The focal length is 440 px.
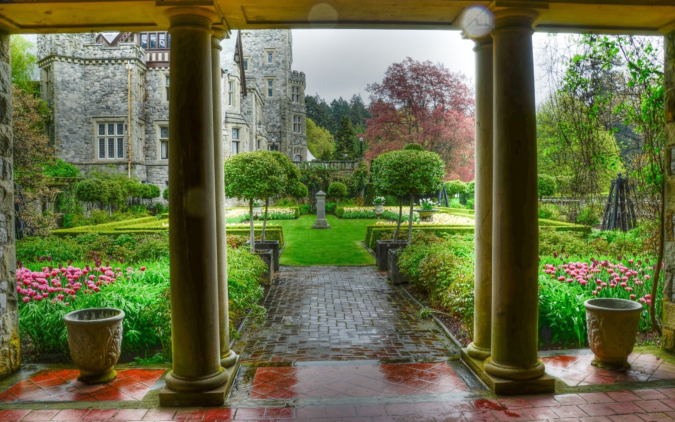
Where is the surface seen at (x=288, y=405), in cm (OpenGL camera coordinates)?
(-37, -148, -339)

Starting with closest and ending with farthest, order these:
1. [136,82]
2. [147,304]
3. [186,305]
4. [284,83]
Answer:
[186,305] < [147,304] < [136,82] < [284,83]

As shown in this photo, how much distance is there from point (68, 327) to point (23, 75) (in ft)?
94.4

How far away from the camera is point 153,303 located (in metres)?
5.02

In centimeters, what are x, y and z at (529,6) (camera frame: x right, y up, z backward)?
(149, 158, -343)

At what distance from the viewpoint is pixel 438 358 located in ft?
14.7

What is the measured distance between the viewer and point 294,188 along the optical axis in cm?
1418

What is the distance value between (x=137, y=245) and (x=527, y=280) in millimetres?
8414

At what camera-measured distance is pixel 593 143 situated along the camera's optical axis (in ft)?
20.9

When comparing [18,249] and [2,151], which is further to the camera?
[18,249]

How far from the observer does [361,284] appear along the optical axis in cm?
901

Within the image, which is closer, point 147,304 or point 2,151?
point 2,151

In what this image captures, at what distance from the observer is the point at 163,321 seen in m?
4.64

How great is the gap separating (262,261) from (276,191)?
105 inches

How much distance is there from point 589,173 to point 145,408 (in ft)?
21.6

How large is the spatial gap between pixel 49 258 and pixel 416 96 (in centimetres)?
2484

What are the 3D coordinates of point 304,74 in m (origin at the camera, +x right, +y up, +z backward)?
(-3.19, 13.37, -43.42)

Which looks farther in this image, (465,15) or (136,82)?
(136,82)

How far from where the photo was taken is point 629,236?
966 centimetres

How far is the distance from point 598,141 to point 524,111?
3831 mm

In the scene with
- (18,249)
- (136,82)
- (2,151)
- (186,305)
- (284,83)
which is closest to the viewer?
(186,305)

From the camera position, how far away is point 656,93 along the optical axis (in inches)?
198

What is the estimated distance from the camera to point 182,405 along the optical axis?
3.41m
